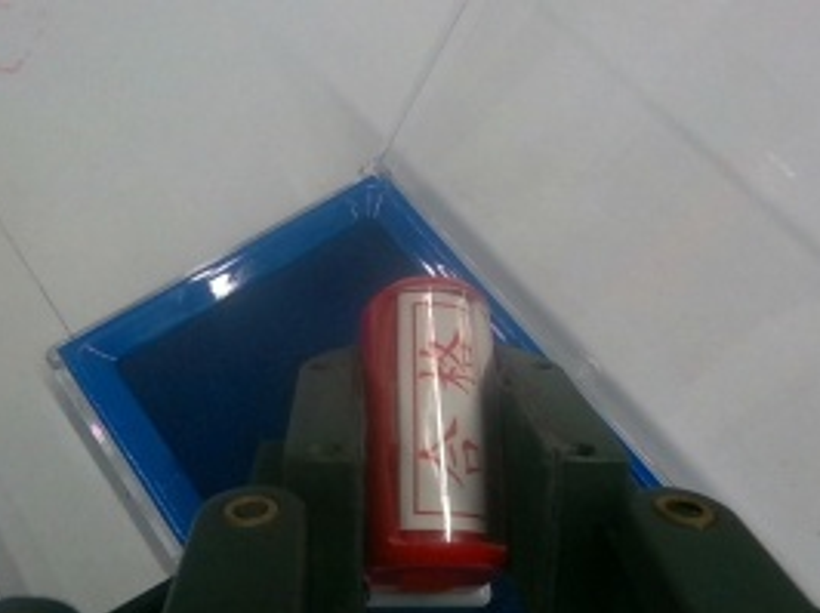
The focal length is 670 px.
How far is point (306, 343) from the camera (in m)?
0.14
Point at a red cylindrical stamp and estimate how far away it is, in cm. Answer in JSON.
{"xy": [436, 549], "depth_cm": 8.4}
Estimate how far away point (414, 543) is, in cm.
8.5
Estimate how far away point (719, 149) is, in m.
0.19
